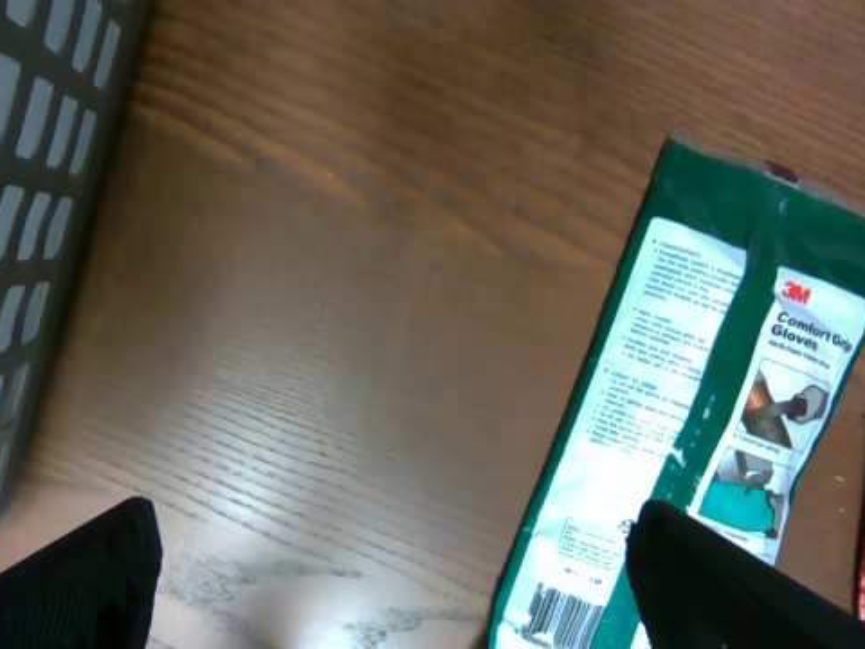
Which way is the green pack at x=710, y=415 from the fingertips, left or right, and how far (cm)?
right: 16.1
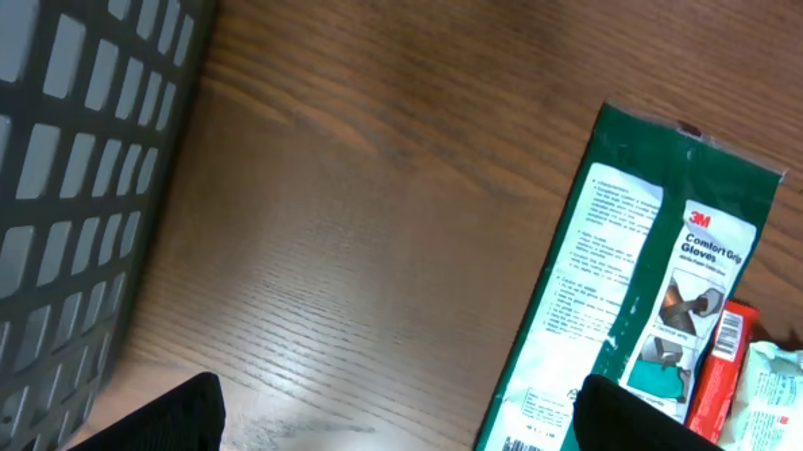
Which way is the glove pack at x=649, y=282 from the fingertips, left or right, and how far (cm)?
right: 16.9
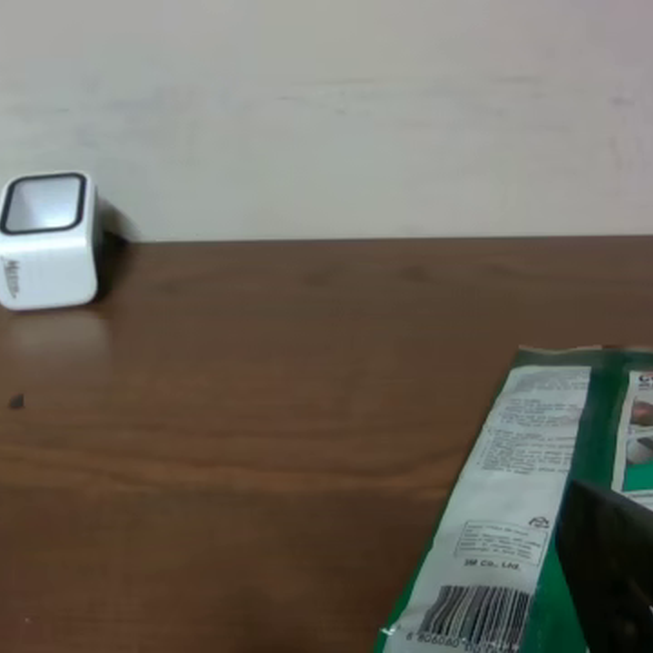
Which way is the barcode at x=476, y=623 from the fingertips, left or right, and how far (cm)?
right: 8.3
